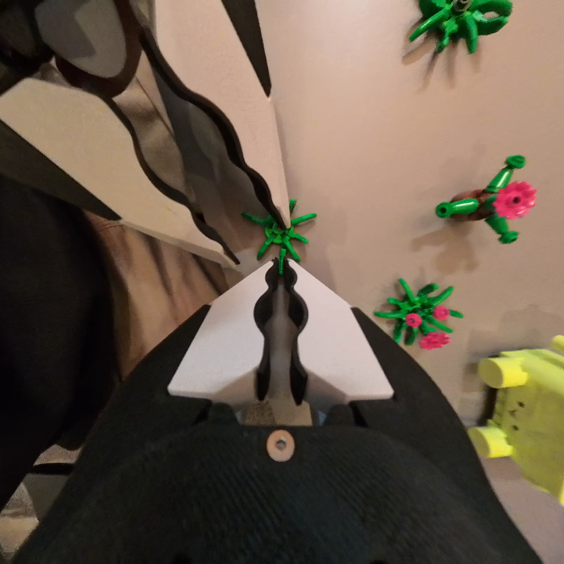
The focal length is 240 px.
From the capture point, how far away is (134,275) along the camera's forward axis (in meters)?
0.212

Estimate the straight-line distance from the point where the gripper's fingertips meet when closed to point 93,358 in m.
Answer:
0.174

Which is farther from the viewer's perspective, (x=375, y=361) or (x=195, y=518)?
(x=375, y=361)

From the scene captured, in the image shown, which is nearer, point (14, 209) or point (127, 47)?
point (127, 47)

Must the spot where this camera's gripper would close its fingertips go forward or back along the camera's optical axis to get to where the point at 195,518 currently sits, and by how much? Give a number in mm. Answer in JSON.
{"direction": "back", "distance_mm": 112}

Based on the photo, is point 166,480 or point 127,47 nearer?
point 166,480

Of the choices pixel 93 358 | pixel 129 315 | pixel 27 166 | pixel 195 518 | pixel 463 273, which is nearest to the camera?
pixel 195 518

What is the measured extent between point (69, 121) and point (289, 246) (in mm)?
106

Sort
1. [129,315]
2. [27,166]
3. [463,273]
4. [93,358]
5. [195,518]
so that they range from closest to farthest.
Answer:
1. [195,518]
2. [27,166]
3. [463,273]
4. [93,358]
5. [129,315]

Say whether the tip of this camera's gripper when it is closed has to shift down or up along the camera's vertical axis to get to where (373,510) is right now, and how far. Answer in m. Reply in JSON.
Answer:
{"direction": "down", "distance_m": 0.054}

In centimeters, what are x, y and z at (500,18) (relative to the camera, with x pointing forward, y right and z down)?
(10.5, 9.7, -11.7)

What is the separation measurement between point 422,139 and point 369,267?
0.075m

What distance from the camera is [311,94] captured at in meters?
0.132

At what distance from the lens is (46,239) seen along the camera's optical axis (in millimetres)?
159

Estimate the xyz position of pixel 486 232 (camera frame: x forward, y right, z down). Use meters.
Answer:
(0.136, 0.118, -0.029)

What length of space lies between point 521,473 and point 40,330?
1.126ft

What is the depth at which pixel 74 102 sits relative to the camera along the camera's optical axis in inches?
2.67

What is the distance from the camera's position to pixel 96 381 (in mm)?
200

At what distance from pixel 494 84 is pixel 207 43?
14.1 centimetres

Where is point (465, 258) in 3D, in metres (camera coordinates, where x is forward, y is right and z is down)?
(0.141, 0.109, -0.014)

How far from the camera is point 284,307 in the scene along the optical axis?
0.163m

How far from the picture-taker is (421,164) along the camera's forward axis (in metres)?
0.133

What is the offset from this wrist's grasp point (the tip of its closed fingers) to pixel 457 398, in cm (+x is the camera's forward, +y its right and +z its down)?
(0.8, 11.9, 9.3)

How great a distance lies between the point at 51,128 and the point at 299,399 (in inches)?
4.36

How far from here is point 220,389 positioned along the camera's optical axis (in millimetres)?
65

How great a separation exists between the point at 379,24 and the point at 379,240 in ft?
0.359

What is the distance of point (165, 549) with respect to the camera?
3.8 centimetres
